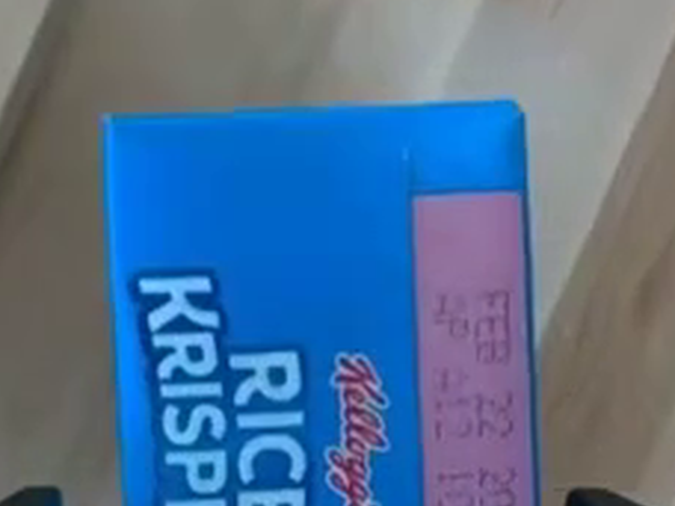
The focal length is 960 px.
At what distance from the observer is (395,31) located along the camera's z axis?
225mm

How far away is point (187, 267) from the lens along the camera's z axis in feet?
0.31

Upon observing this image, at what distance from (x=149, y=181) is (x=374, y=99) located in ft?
0.44

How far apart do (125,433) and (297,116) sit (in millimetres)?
36

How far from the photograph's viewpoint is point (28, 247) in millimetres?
211

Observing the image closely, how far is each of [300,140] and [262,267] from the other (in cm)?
1.3

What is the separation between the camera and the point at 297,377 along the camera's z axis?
3.70 inches

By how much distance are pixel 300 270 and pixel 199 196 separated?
0.01m

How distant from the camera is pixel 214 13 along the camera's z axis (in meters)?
0.22

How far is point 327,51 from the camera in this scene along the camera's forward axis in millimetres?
223

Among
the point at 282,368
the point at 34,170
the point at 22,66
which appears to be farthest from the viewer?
the point at 34,170

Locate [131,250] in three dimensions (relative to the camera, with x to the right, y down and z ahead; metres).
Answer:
(-0.020, 0.000, 0.094)

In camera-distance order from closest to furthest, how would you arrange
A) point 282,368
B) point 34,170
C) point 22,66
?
1. point 282,368
2. point 22,66
3. point 34,170

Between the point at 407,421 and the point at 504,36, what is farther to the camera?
the point at 504,36

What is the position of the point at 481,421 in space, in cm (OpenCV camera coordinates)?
(1.4, 1.7, 9.6)

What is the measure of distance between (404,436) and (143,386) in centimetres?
2.6

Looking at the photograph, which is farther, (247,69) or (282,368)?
(247,69)

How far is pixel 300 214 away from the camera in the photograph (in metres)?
0.10

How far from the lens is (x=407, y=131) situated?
0.325 feet

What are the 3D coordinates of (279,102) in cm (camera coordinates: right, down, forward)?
(-1.4, -3.3, 22.1)

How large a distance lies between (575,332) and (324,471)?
0.469 ft

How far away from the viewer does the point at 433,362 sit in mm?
96
